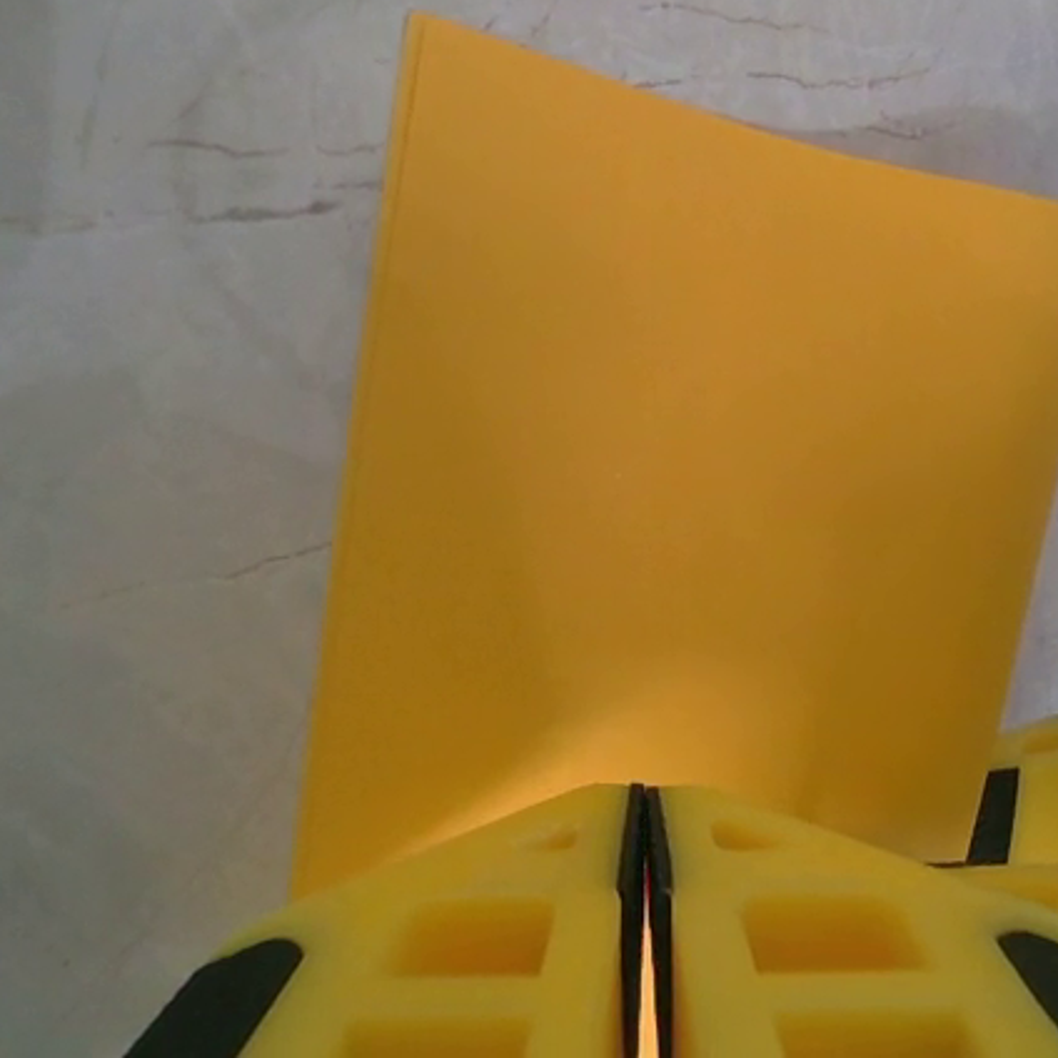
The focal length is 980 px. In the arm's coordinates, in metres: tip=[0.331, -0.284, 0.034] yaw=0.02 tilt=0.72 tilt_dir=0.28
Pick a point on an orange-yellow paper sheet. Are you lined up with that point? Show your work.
Orange-yellow paper sheet: pixel (714, 410)
Spot straight below the gripper: (573, 779)
Gap right in the picture: about 0.017 m
Gap up in the picture: about 0.037 m
Picture right, in the arm's axes = (cos(yaw), sin(yaw)) = (cos(0.02), sin(0.02)) = (1.000, 0.020)
Picture up, in the arm's axes = (-sin(yaw), cos(yaw)) = (-0.020, 1.000)
Move = gap right * picture right + gap up * picture up = 0.017 * (1.000, 0.020) + 0.037 * (-0.020, 1.000) = (0.016, 0.037) m
Target = tip + move = (0.331, -0.284) + (0.016, 0.037) = (0.347, -0.247) m
Length of the move = sqrt(0.016^2 + 0.037^2) = 0.040 m
Lined up (within 0.02 m)? 0.040 >= 0.02, so no
